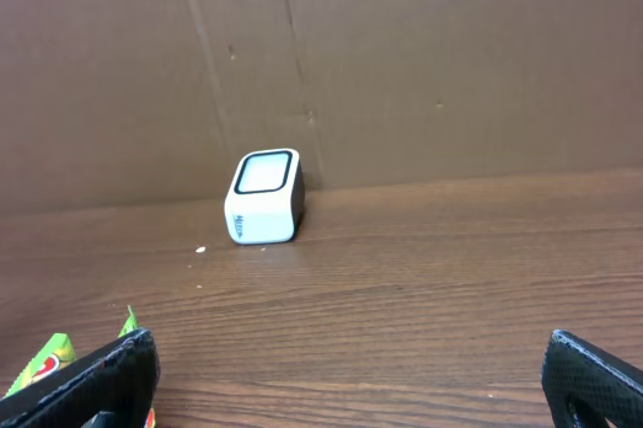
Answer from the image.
1. how much left or right till im lined up with the white barcode scanner
[a] 4.2 inches to the left
[b] 4.2 inches to the right
[a] 4.2 inches to the left
2. how much further does the gripper need to advance to be level with the white barcode scanner
[a] 4.5 inches
[b] 2.4 inches
[c] 15.2 inches
[d] 8.3 inches
[c] 15.2 inches
